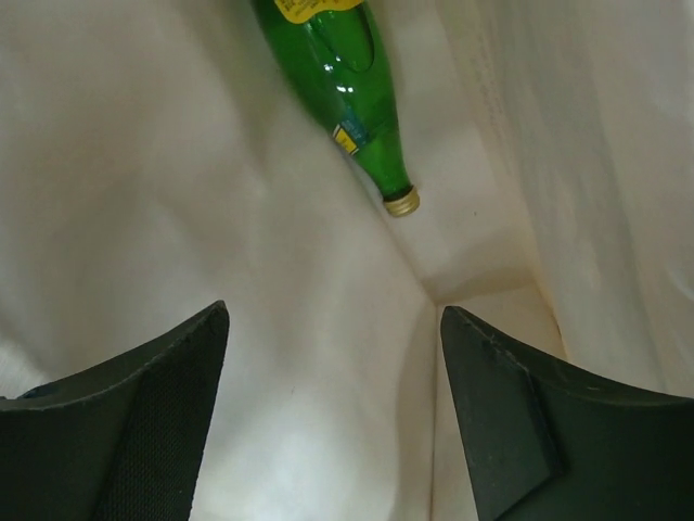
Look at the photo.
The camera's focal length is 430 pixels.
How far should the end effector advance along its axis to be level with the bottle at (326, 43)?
0.188 m
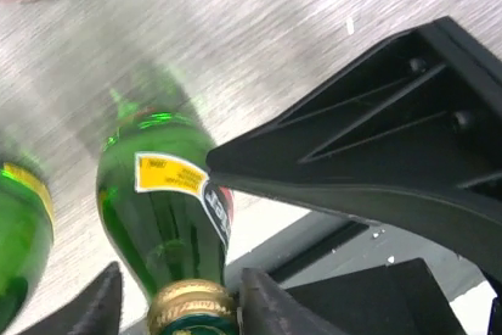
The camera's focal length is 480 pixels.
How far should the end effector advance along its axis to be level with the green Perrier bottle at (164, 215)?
0.030 m
